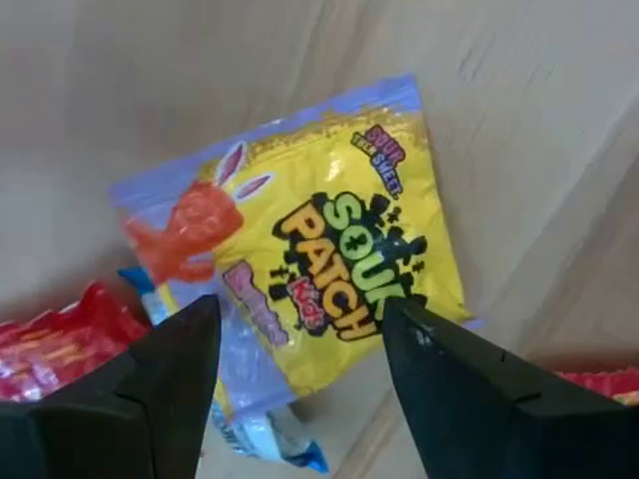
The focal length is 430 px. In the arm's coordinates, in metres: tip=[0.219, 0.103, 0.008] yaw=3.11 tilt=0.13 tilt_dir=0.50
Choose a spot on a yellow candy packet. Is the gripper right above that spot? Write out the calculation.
Yellow candy packet: pixel (352, 266)
Where the gripper would land: (307, 318)
Error right in the image ≈ 0.011 m
Error up in the image ≈ 0.012 m
Image right, in the arm's axes = (cos(yaw), sin(yaw)) = (cos(3.11), sin(3.11)) = (-1.000, 0.032)
Image up, in the arm's axes = (-sin(yaw), cos(yaw)) = (-0.032, -1.000)
Move = error right * image right + error up * image up = 0.011 * (-1.000, 0.032) + 0.012 * (-0.032, -1.000) = (-0.011, -0.012) m
Target = tip + move = (0.219, 0.103) + (-0.011, -0.012) = (0.208, 0.091) m
Length of the move = sqrt((-0.011)^2 + (-0.012)^2) = 0.016 m
Lined up (within 0.02 m)? 0.016 < 0.02, so yes
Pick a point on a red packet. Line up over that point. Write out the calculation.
Red packet: pixel (39, 353)
Where the gripper would land: (307, 318)
Error right in the image ≈ -0.085 m
Error up in the image ≈ -0.026 m
Image right, in the arm's axes = (cos(yaw), sin(yaw)) = (cos(3.11), sin(3.11)) = (-1.000, 0.032)
Image up, in the arm's axes = (-sin(yaw), cos(yaw)) = (-0.032, -1.000)
Move = error right * image right + error up * image up = -0.085 * (-1.000, 0.032) + (-0.026) * (-0.032, -1.000) = (0.086, 0.023) m
Target = tip + move = (0.219, 0.103) + (0.086, 0.023) = (0.305, 0.126) m
Length of the move = sqrt(0.086^2 + 0.023^2) = 0.089 m
Lined up before moving (within 0.02 m)? 0.089 >= 0.02, so no
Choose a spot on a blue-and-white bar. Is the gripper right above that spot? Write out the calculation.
Blue-and-white bar: pixel (253, 433)
Where the gripper would land: (307, 318)
Error right in the image ≈ -0.015 m
Error up in the image ≈ -0.040 m
Image right, in the arm's axes = (cos(yaw), sin(yaw)) = (cos(3.11), sin(3.11)) = (-1.000, 0.032)
Image up, in the arm's axes = (-sin(yaw), cos(yaw)) = (-0.032, -1.000)
Move = error right * image right + error up * image up = -0.015 * (-1.000, 0.032) + (-0.040) * (-0.032, -1.000) = (0.016, 0.040) m
Target = tip + move = (0.219, 0.103) + (0.016, 0.040) = (0.235, 0.143) m
Length of the move = sqrt(0.016^2 + 0.040^2) = 0.043 m
Lined up (within 0.02 m)? 0.043 >= 0.02, so no
